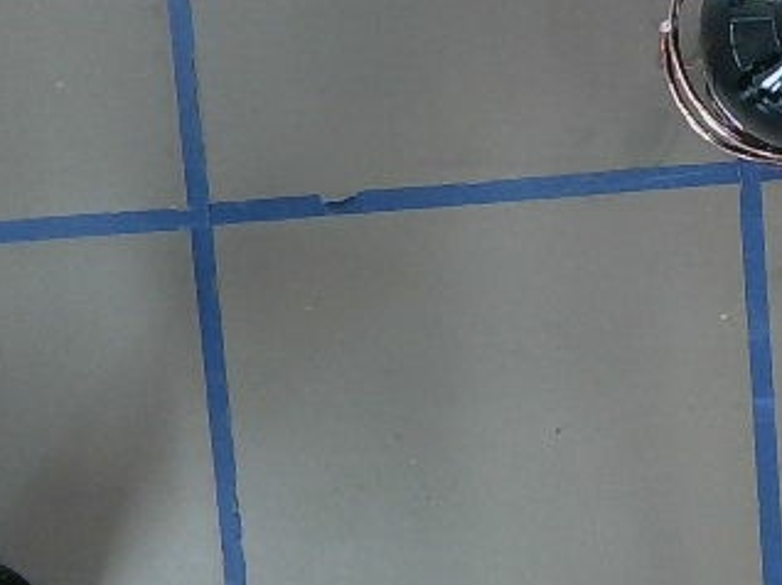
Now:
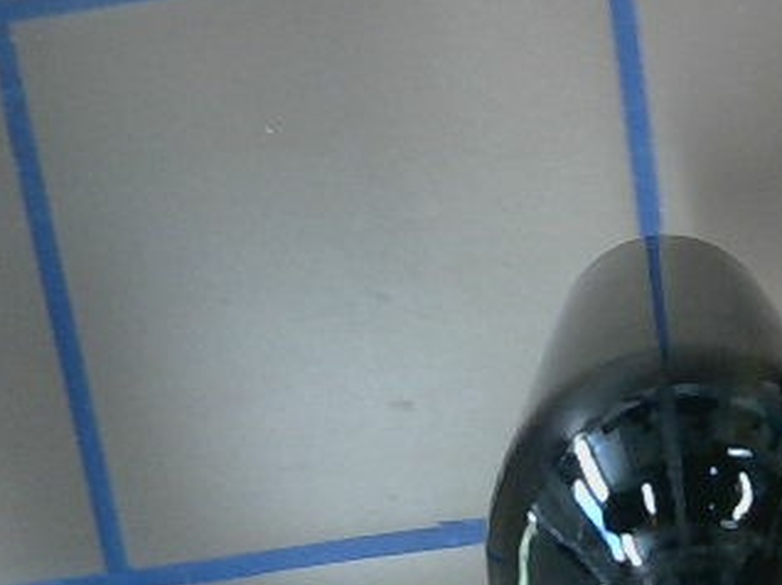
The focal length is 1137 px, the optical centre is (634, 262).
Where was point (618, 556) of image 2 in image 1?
out of view
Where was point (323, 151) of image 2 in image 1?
out of view
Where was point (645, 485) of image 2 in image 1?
out of view
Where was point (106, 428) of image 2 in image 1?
out of view
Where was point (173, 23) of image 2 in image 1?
out of view
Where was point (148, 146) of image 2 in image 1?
out of view
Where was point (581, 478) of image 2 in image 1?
out of view
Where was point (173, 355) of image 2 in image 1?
out of view
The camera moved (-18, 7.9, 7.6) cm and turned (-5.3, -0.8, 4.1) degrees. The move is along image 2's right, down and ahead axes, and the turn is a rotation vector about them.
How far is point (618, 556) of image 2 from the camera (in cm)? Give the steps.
Match in image 1: out of view, so can't triangulate
Estimated depth ≈ 18.2 cm
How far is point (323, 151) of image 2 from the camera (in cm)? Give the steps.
Match in image 1: out of view, so can't triangulate
Estimated depth ≈ 44.4 cm
